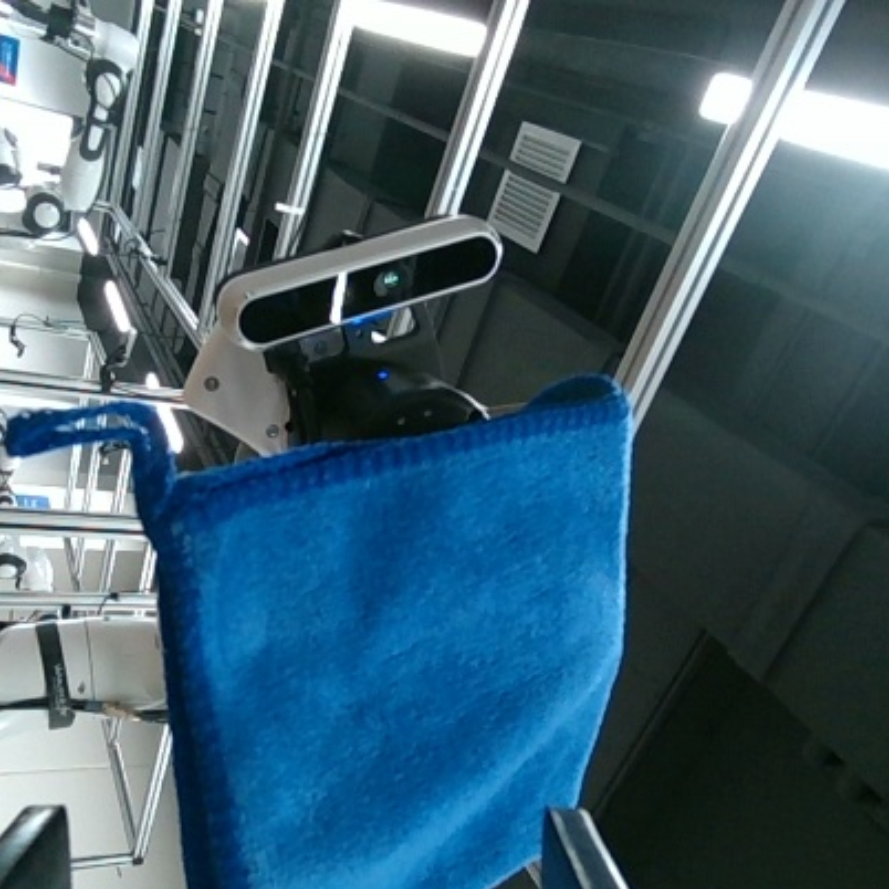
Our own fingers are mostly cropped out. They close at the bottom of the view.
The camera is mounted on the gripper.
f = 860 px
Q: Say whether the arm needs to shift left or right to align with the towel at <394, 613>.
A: Right
